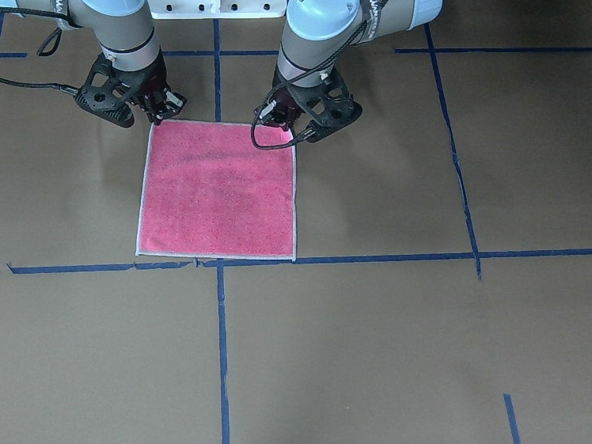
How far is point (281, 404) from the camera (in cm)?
75.3
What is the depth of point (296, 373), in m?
0.775
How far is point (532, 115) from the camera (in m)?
0.969
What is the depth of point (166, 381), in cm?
75.9
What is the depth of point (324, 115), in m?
0.726
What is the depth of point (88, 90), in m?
0.726
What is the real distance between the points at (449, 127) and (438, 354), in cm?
38.9
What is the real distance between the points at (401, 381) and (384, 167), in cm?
34.1
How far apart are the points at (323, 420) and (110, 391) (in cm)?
29.4
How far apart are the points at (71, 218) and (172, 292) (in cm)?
20.0
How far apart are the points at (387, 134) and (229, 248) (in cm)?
33.9
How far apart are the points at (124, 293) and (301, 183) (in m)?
0.324
